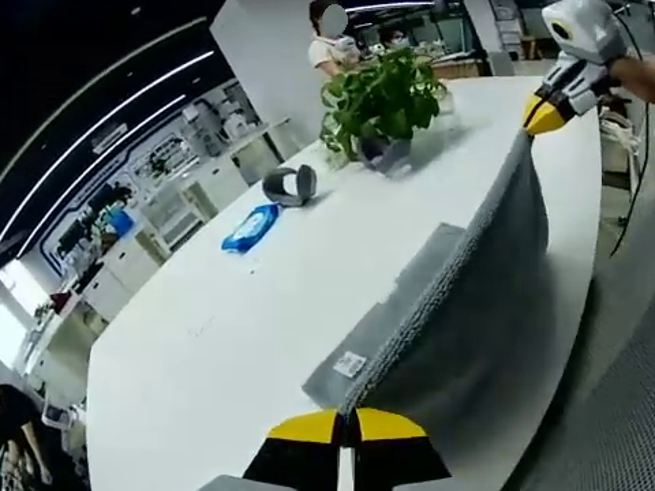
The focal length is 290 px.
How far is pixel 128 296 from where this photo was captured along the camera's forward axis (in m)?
2.25

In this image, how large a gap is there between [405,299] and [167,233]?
104.62 inches

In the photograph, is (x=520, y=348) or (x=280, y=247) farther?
(x=280, y=247)

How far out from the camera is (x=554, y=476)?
130mm

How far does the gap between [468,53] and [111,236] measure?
3927mm

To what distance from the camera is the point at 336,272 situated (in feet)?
1.64

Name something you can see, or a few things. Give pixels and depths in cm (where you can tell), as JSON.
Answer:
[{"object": "grey towel", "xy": [470, 303]}, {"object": "white table", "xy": [224, 329], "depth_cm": 51.7}]

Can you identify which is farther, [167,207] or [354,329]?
[167,207]

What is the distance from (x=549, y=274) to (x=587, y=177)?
0.30 meters

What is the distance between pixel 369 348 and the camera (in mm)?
345

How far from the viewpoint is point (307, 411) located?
1.022 ft

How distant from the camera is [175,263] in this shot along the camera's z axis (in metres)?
0.95

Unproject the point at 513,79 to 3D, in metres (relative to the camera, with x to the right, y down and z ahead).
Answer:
(0.959, -0.942, 1.131)

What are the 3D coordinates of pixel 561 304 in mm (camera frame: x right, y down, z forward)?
(280, 64, 258)

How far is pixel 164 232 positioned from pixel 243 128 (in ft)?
5.71

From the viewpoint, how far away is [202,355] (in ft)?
1.60

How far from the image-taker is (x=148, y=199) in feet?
8.10

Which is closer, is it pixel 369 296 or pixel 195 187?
pixel 369 296
